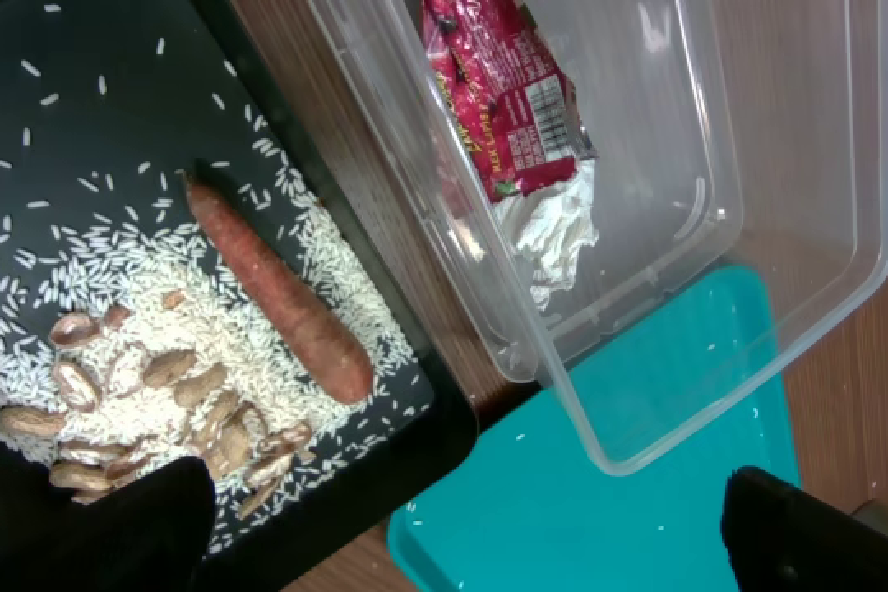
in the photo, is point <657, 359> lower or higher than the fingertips Higher.
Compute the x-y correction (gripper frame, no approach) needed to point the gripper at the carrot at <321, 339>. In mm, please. 68 to the left / 52 down
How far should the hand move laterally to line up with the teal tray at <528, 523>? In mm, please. 41 to the right
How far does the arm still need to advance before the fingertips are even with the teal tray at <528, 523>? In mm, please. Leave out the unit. 196
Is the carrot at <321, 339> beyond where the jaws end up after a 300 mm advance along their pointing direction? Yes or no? No.
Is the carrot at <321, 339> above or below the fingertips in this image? Above.
